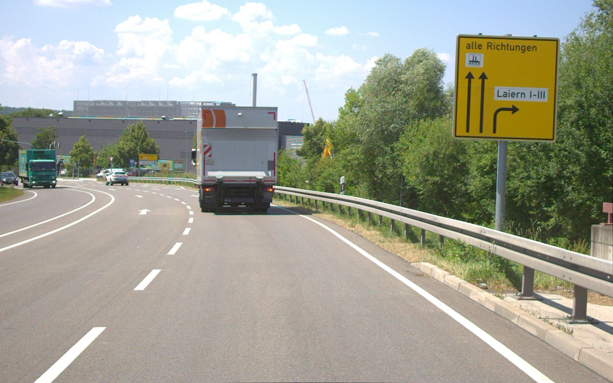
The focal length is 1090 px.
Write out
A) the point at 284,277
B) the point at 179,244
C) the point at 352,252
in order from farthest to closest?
the point at 179,244 → the point at 352,252 → the point at 284,277

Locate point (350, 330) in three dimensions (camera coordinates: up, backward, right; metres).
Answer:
(-1.35, -10.39, 0.43)

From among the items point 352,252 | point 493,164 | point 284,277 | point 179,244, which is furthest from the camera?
point 493,164

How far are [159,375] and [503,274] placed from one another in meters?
6.86

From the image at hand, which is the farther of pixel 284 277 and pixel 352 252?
pixel 352 252

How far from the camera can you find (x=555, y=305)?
1249 cm

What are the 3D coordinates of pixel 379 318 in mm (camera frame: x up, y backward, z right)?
(-1335, -11200, 769)

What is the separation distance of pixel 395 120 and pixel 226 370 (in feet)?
200

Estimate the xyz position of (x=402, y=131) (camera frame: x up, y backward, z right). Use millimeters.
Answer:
(3505, -68218, 6125)

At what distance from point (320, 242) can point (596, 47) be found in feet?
62.1

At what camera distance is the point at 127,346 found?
30.9 feet

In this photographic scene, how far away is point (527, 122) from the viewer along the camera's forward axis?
21103 millimetres

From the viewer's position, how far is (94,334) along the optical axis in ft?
33.0

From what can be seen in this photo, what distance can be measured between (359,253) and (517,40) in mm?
5192

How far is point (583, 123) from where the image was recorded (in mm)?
34466

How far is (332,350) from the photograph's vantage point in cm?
922

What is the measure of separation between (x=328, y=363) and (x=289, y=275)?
7035 millimetres

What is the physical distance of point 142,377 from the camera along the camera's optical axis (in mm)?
8047

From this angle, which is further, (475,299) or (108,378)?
(475,299)

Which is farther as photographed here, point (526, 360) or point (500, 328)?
point (500, 328)

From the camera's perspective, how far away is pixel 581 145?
34.3m

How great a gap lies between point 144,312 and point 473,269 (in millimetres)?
4951

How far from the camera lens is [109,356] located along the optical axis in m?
8.92
